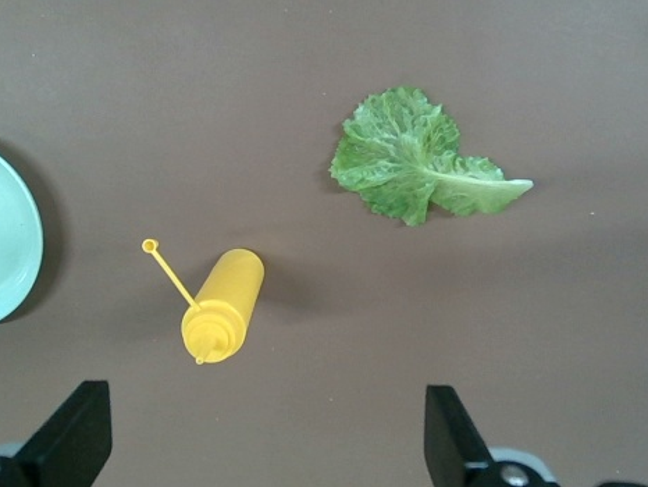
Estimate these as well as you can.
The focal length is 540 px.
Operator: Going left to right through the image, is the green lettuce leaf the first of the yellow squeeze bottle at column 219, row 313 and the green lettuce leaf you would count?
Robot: no
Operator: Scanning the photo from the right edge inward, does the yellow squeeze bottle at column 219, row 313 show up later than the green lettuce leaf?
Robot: yes
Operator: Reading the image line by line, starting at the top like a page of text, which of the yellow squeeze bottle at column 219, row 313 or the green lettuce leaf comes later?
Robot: the yellow squeeze bottle
